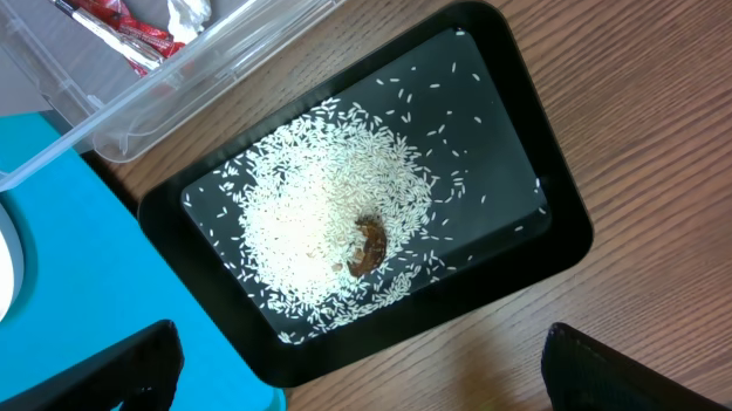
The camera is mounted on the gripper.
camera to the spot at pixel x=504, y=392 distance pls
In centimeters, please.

35.1 cm.

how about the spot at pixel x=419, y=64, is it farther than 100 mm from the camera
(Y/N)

Y.

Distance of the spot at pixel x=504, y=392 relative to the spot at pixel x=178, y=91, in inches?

14.6 in.

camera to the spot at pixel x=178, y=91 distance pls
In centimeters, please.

26.0 cm.

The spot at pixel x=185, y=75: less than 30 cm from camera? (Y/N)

Y.

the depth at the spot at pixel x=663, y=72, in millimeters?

257 mm.

